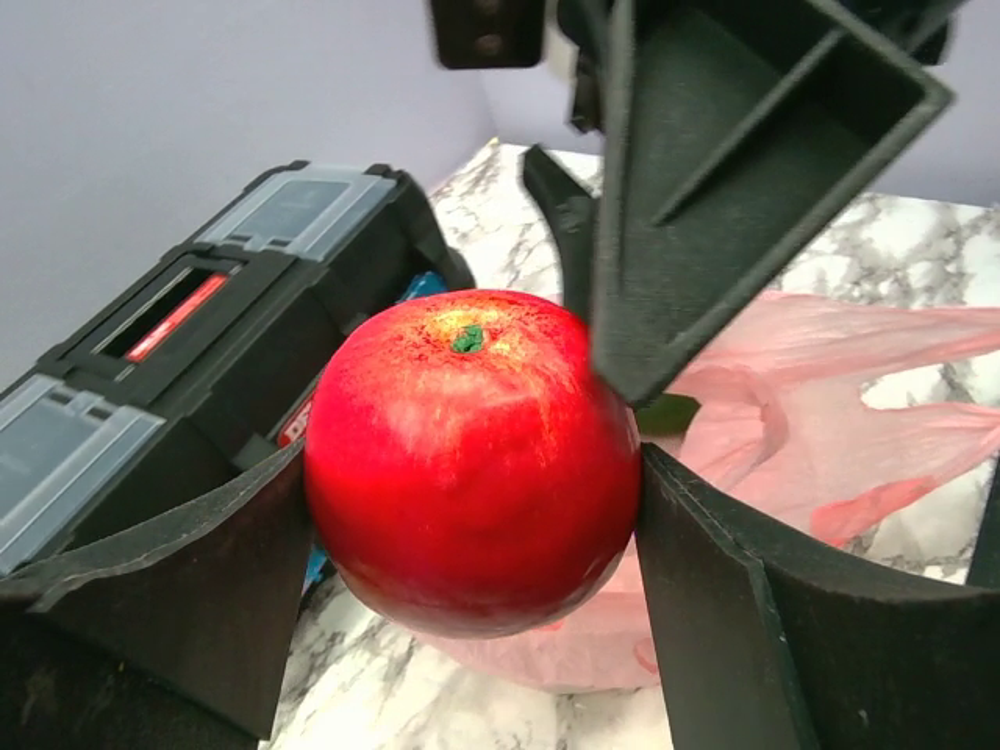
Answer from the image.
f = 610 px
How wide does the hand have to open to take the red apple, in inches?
2.7

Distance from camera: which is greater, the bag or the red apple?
bag

